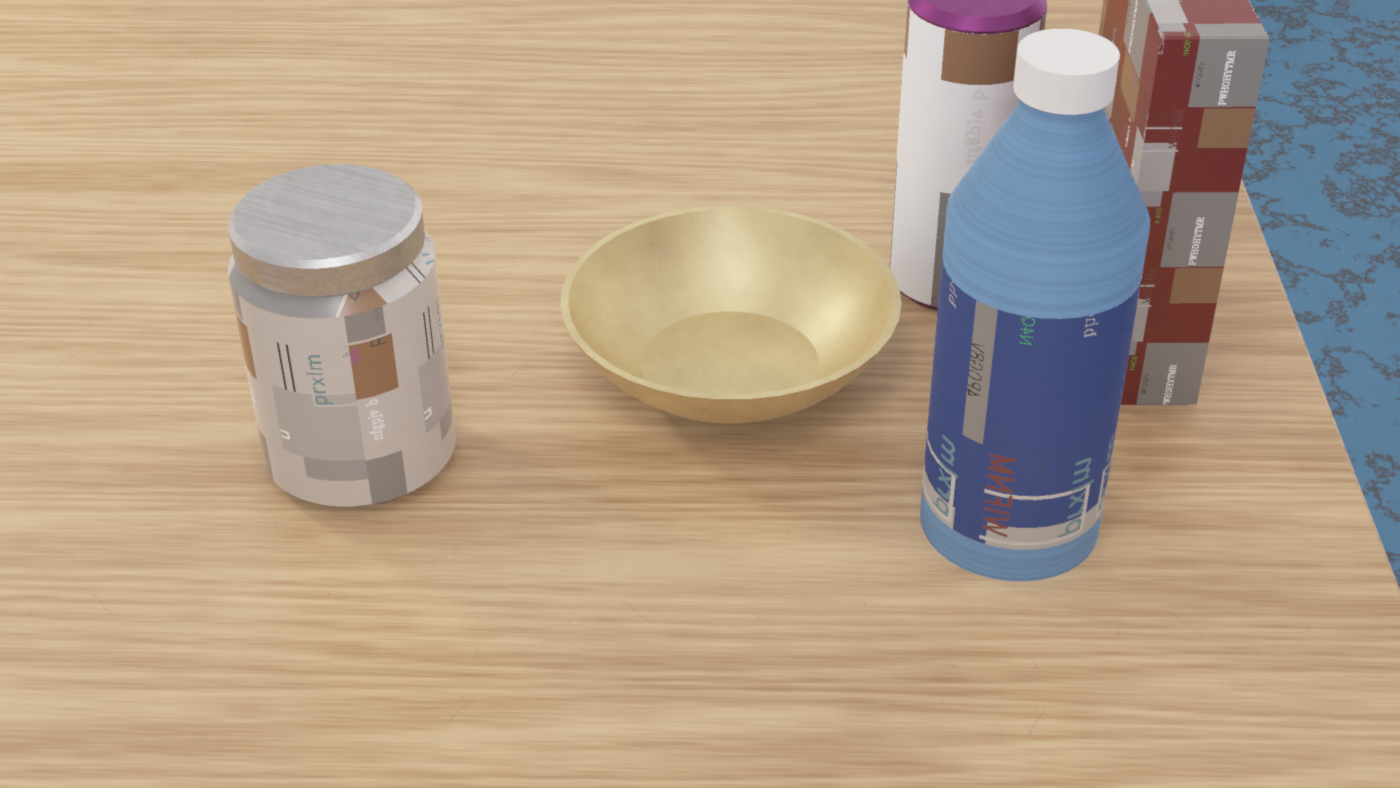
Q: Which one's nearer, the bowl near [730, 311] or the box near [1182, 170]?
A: That would be the box.
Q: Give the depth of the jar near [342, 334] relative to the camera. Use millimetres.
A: I'd estimate 622 millimetres.
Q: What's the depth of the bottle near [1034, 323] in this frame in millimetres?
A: Roughly 577 millimetres from the viewpoint.
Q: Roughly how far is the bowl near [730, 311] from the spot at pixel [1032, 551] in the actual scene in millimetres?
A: 188 millimetres
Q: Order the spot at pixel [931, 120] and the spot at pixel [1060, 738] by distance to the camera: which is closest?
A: The spot at pixel [1060, 738] is closer to the camera.
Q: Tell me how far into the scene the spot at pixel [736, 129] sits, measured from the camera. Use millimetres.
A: About 894 millimetres from the camera.
